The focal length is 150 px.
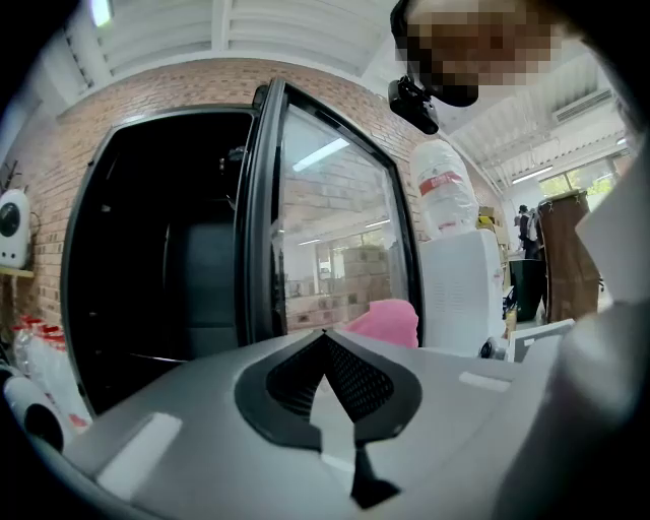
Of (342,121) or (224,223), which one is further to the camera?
(224,223)

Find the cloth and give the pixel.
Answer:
(387, 323)

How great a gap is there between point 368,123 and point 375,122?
9.9 cm

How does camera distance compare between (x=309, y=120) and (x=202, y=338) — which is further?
(x=202, y=338)

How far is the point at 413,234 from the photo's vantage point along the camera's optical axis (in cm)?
34.3

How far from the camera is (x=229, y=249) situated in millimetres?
429

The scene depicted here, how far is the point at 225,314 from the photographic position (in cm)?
40.2

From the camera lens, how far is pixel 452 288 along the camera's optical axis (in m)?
0.47

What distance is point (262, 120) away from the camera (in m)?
0.12

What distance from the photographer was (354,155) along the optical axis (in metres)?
0.28

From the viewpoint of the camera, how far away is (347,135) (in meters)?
0.26

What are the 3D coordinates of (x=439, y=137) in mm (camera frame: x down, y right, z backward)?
(-1541, 1471, -1400)

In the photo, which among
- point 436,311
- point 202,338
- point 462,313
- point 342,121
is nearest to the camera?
point 342,121

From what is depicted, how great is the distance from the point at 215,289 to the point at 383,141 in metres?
1.26

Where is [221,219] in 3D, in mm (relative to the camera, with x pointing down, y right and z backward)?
(-117, -329, -427)

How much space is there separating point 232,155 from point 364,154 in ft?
0.88

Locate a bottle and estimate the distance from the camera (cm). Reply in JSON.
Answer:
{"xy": [445, 189], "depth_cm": 50.1}

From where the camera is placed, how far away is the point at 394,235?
0.33m

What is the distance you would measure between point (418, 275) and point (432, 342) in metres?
0.46
